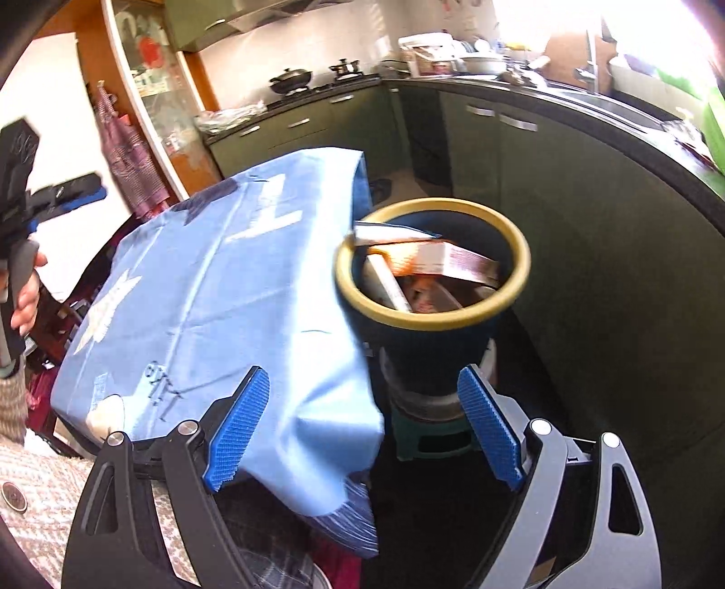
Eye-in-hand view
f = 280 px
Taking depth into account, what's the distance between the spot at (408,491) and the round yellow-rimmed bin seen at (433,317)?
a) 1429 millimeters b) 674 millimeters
b
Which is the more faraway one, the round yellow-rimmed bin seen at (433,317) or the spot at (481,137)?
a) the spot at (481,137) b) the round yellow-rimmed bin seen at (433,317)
a
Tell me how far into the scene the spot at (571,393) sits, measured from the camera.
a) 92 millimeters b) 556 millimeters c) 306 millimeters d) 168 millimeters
b
